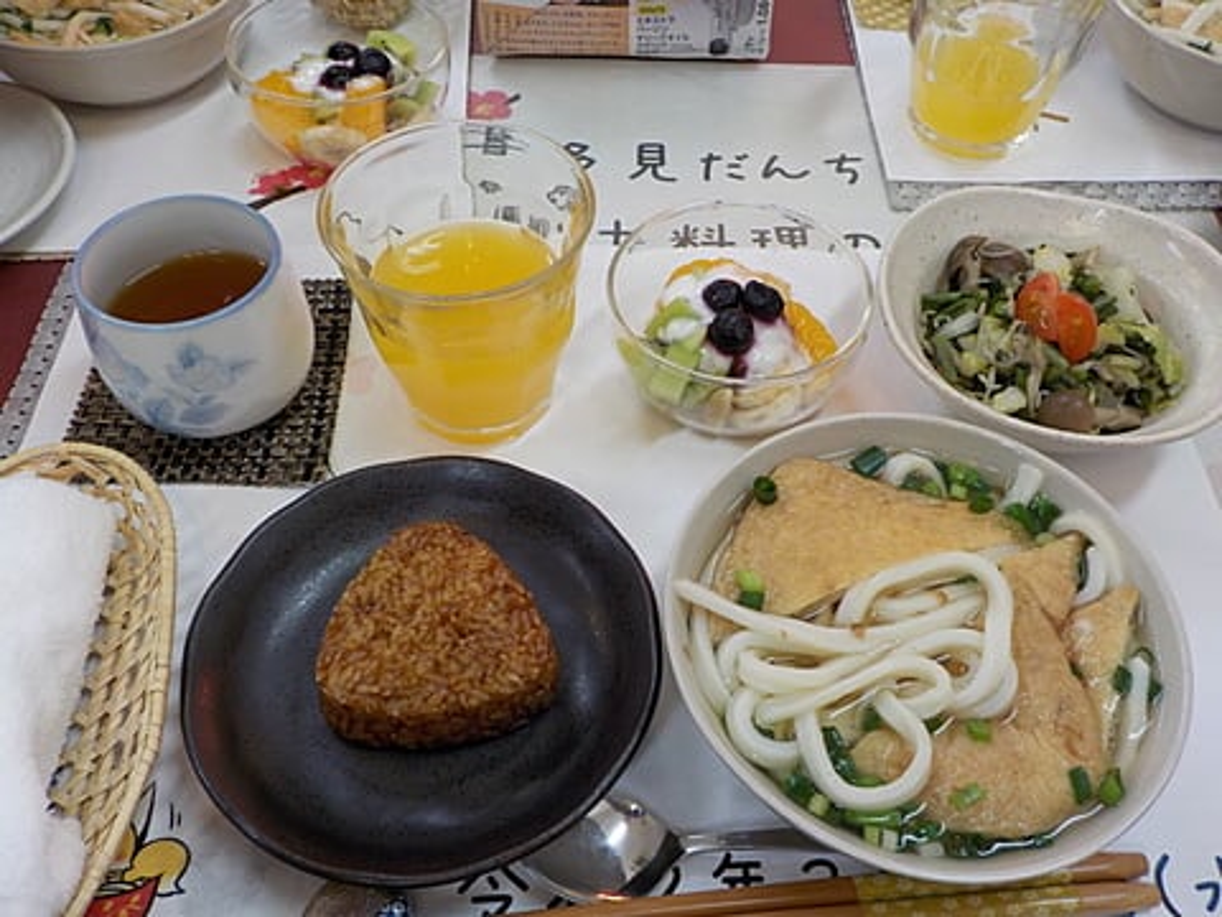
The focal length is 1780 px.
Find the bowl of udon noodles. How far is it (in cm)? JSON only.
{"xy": [930, 645], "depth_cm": 52.3}
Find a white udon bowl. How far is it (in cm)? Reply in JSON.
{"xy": [1004, 467], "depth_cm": 57.4}
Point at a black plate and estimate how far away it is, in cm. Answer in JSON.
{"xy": [416, 788], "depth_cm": 52.6}
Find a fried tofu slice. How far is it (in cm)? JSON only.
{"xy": [843, 533], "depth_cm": 55.1}
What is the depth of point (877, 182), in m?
0.725
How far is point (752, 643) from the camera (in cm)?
53.1
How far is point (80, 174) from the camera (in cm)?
72.1
